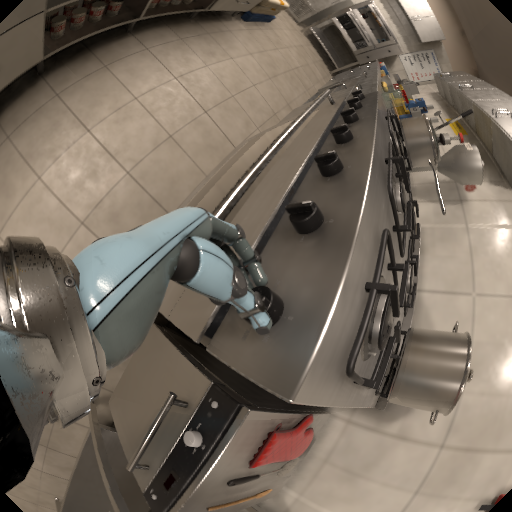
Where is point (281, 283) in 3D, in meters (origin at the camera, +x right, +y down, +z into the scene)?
(0.028, 0.030, 0.225)

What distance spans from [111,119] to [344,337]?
3.746 feet

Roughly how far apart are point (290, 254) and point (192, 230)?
153mm

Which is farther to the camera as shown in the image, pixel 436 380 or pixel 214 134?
pixel 214 134

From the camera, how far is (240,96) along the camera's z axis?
115.9cm

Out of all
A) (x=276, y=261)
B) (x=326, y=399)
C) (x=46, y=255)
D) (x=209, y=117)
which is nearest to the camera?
(x=46, y=255)

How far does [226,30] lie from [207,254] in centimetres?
210.7

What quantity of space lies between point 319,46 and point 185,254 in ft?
14.396

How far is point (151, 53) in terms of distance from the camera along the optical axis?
687mm

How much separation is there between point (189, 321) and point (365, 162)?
347 mm

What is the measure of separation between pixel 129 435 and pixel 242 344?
2.169 ft

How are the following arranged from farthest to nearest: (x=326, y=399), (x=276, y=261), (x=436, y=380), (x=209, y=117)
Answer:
(x=209, y=117) → (x=436, y=380) → (x=276, y=261) → (x=326, y=399)

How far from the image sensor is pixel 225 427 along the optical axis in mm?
311

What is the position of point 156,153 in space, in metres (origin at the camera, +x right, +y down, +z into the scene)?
(-0.477, -0.491, 0.838)

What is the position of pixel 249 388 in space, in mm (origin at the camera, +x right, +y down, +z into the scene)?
(-19, 392, 531)

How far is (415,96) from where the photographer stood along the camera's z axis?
1.796 meters

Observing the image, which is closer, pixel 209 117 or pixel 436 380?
pixel 436 380

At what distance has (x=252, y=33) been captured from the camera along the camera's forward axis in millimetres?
1188

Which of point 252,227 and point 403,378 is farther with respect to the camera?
point 403,378

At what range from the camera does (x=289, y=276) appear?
22.4 cm

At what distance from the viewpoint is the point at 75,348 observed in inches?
1.32

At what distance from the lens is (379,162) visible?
0.304m

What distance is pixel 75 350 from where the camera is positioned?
33mm
